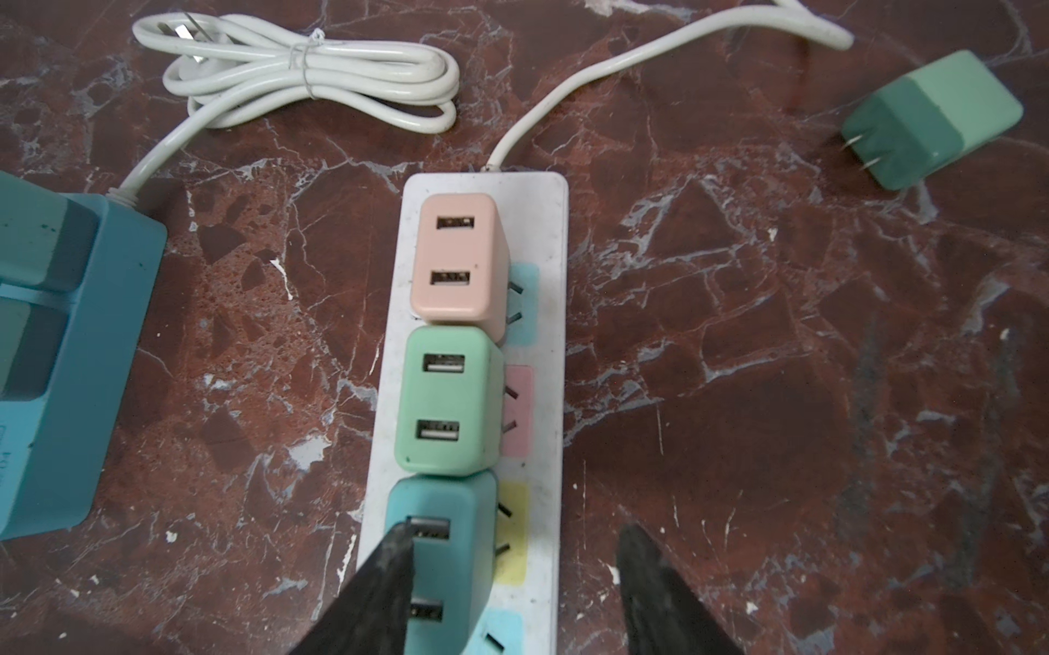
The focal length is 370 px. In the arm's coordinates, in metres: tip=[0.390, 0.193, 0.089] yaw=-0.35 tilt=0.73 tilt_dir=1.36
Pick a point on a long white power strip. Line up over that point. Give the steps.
Long white power strip: at (548, 351)
Spot straight below the gripper: (522, 505)
Gap right in the picture: about 0.012 m
Gap up in the picture: about 0.055 m
Picture right, in the arm's axes = (cos(yaw), sin(yaw)) = (cos(-0.35), sin(-0.35)) = (0.939, -0.343)
Picture up, in the arm's axes = (-sin(yaw), cos(yaw)) = (0.343, 0.939)
Move = gap right * picture right + gap up * picture up = 0.012 * (0.939, -0.343) + 0.055 * (0.343, 0.939) = (0.030, 0.048) m
New position = tip + move = (0.390, 0.193) + (0.030, 0.048) = (0.420, 0.241) m
Distance to move = sqrt(0.030^2 + 0.048^2) = 0.057 m
Lined up already (within 0.02 m)? 0.057 >= 0.02, so no
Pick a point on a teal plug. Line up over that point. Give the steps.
Teal plug: at (443, 502)
Spot straight below the gripper: (522, 505)
Gap right in the picture: about -0.018 m
Gap up in the picture: about 0.007 m
Picture right, in the arm's axes = (cos(yaw), sin(yaw)) = (cos(-0.35), sin(-0.35)) = (0.939, -0.343)
Picture up, in the arm's axes = (-sin(yaw), cos(yaw)) = (0.343, 0.939)
Move = gap right * picture right + gap up * picture up = -0.018 * (0.939, -0.343) + 0.007 * (0.343, 0.939) = (-0.015, 0.013) m
New position = tip + move = (0.390, 0.193) + (-0.015, 0.013) = (0.375, 0.206) m
Distance to move = sqrt((-0.015)^2 + 0.013^2) = 0.01985 m
Lined up already (within 0.02 m)? 0.01985 < 0.02, so yes
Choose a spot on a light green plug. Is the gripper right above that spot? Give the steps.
Light green plug: at (446, 397)
Spot straight below the gripper: (522, 505)
Gap right in the picture: about -0.018 m
Gap up in the picture: about 0.034 m
Picture right, in the arm's axes = (cos(yaw), sin(yaw)) = (cos(-0.35), sin(-0.35)) = (0.939, -0.343)
Picture up, in the arm's axes = (-sin(yaw), cos(yaw)) = (0.343, 0.939)
Move = gap right * picture right + gap up * picture up = -0.018 * (0.939, -0.343) + 0.034 * (0.343, 0.939) = (-0.005, 0.038) m
New position = tip + move = (0.390, 0.193) + (-0.005, 0.038) = (0.385, 0.231) m
Distance to move = sqrt((-0.005)^2 + 0.038^2) = 0.038 m
Lined up (within 0.02 m)? 0.038 >= 0.02, so no
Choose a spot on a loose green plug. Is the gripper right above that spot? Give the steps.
Loose green plug: at (930, 119)
Spot straight below the gripper: (522, 505)
Gap right in the picture: about 0.180 m
Gap up in the picture: about 0.148 m
Picture right, in the arm's axes = (cos(yaw), sin(yaw)) = (cos(-0.35), sin(-0.35)) = (0.939, -0.343)
Picture up, in the arm's axes = (-sin(yaw), cos(yaw)) = (0.343, 0.939)
Move = gap right * picture right + gap up * picture up = 0.180 * (0.939, -0.343) + 0.148 * (0.343, 0.939) = (0.220, 0.077) m
New position = tip + move = (0.390, 0.193) + (0.220, 0.077) = (0.610, 0.270) m
Distance to move = sqrt(0.220^2 + 0.077^2) = 0.233 m
Lined up (within 0.02 m)? 0.233 >= 0.02, so no
